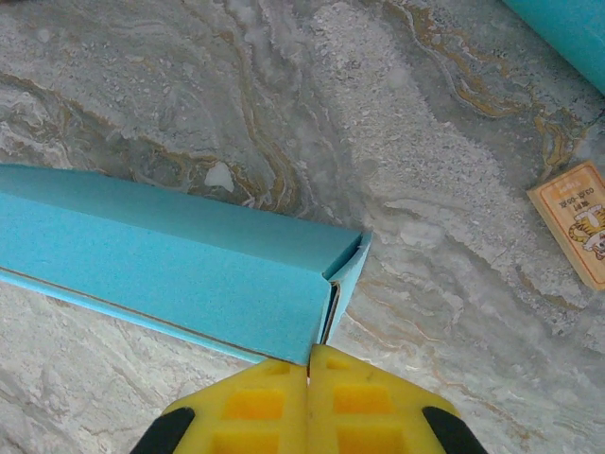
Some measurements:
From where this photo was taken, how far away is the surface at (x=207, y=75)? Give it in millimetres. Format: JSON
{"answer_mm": 244}
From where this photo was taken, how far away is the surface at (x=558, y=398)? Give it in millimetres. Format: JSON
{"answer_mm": 204}
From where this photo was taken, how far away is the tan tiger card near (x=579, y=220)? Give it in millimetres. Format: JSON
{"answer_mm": 184}
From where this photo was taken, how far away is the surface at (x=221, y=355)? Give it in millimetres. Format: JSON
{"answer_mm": 255}
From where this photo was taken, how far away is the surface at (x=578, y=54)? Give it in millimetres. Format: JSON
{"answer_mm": 174}
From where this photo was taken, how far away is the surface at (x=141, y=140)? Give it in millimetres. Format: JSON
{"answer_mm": 260}
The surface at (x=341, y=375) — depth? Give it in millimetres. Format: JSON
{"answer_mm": 75}
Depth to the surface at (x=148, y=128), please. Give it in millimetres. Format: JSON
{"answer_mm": 257}
